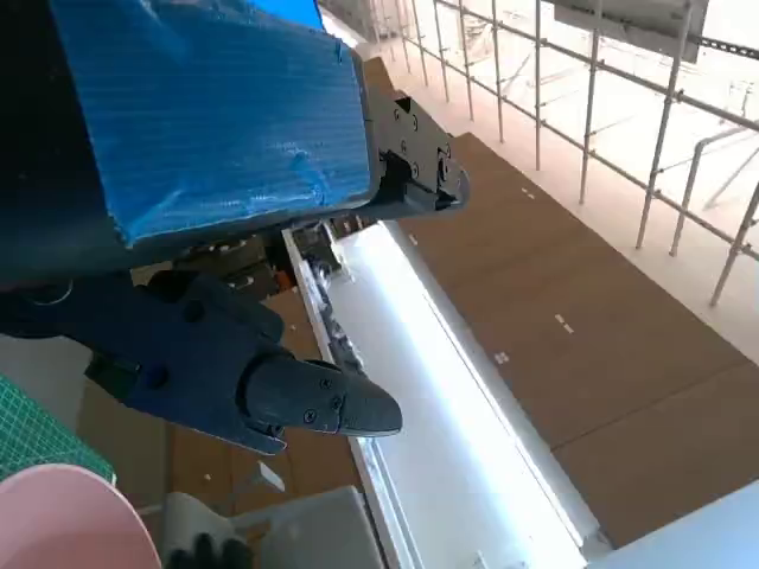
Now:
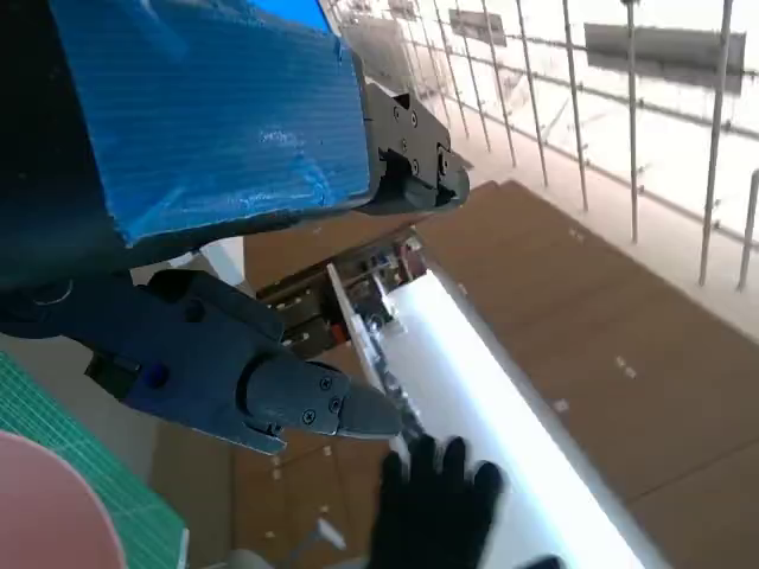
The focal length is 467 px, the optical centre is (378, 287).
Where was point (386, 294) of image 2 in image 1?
[334, 242]
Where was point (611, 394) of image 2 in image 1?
[548, 348]
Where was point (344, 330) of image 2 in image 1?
[291, 276]
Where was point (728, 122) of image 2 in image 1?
[681, 92]
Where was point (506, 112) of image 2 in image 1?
[468, 62]
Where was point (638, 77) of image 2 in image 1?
[601, 37]
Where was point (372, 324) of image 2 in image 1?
[320, 271]
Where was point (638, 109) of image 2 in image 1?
[598, 71]
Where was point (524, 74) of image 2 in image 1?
[489, 22]
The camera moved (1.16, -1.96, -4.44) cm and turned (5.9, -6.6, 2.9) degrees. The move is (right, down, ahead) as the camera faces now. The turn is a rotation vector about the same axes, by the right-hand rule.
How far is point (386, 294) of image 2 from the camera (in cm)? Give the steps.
In image 1: (334, 242)
Lens distortion: small
With the camera's turn undone = (334, 242) rotated by (-5.9, 6.6, -2.9) degrees = (387, 291)
Parallax in y = 291 - 294 = -3 px, too small to triangulate
Estimated depth ≈ 340.5 cm
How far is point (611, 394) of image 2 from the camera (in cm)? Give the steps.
In image 1: (548, 348)
Lens distortion: small
With the camera's turn undone = (548, 348) rotated by (-5.9, 6.6, -2.9) degrees = (620, 391)
Parallax in x = 620 - 611 = 9 px, too small to triangulate
Estimated depth ≈ 194.2 cm
